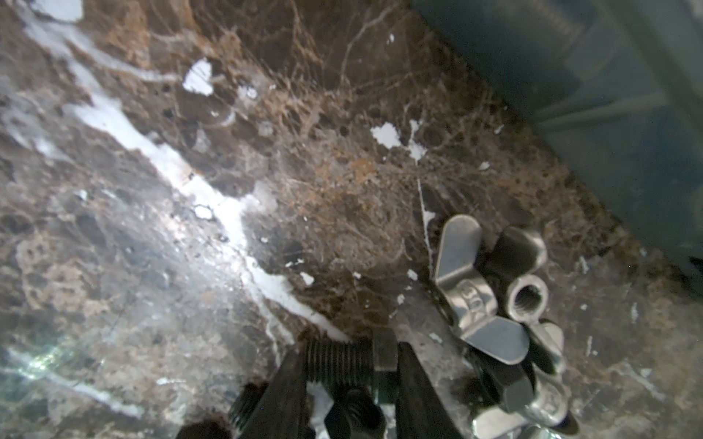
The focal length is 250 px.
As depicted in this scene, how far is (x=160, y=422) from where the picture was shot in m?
0.095

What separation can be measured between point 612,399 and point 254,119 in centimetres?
21.0

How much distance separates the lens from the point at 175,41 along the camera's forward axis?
75mm

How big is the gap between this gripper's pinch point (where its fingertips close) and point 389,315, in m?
0.022

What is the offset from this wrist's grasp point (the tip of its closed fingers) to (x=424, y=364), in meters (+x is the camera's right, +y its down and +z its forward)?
(0.033, 0.009, 0.012)

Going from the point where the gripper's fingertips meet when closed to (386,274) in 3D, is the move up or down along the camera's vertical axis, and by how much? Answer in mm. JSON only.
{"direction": "up", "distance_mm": 29}

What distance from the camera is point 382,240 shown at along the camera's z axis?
95 mm

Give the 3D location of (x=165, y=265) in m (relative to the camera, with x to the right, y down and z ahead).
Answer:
(-0.064, 0.016, 0.086)

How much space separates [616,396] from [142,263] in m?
0.225

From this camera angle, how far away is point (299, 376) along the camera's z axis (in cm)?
7.7

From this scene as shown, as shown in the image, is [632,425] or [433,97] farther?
[632,425]

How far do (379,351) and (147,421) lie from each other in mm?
93

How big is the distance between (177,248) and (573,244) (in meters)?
0.159

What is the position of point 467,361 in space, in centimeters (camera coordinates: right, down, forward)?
(5.1, 6.0, 11.0)

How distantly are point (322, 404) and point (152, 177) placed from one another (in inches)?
4.06

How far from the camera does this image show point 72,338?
0.085m

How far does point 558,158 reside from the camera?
10.0 centimetres

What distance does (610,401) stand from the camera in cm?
12.8

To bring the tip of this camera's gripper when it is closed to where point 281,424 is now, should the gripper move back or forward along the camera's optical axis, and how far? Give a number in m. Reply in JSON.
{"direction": "back", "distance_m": 0.033}

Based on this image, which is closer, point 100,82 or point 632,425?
point 100,82

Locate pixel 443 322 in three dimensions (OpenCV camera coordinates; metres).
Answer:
(0.039, 0.042, 0.105)

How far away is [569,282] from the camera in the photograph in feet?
0.365

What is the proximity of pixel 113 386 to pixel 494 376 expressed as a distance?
14.1 centimetres

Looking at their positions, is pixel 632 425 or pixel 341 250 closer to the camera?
pixel 341 250

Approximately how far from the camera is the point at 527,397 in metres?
0.091
